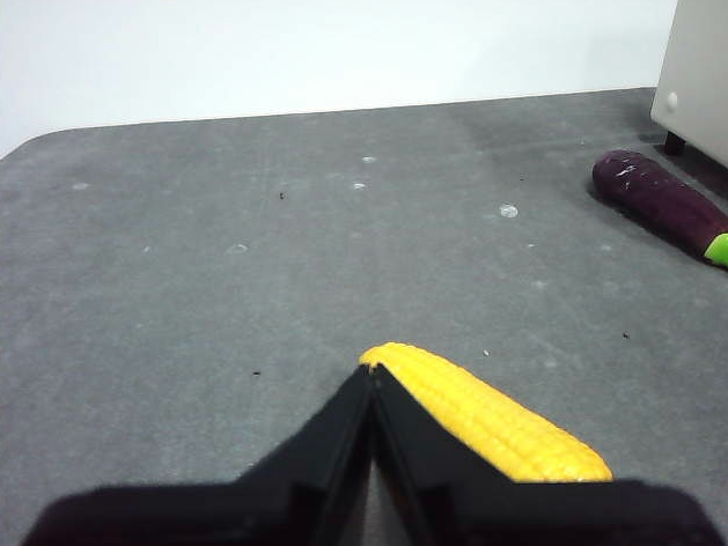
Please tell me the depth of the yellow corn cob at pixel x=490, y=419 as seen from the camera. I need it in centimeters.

About 21.3 cm.

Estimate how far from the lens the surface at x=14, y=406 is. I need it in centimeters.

About 29.2 cm.

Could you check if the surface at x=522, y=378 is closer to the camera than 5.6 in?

No.

